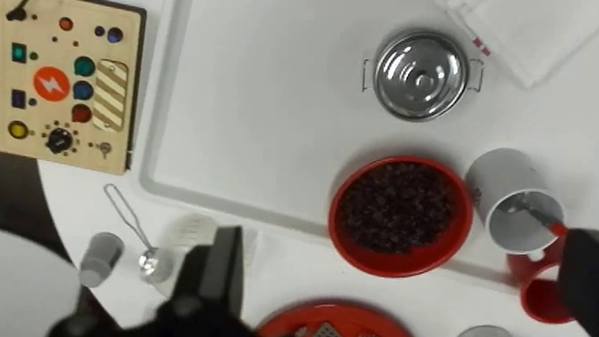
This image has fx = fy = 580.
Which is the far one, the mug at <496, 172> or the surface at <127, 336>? mug at <496, 172>
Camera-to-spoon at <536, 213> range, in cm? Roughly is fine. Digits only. 65
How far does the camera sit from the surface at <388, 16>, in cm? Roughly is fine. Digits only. 63
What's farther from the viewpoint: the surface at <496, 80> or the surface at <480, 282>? surface at <480, 282>
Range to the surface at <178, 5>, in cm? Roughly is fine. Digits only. 62
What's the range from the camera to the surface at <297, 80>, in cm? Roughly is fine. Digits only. 66
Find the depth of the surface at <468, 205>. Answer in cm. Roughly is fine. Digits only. 66
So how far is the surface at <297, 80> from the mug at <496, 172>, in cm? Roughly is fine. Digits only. 24
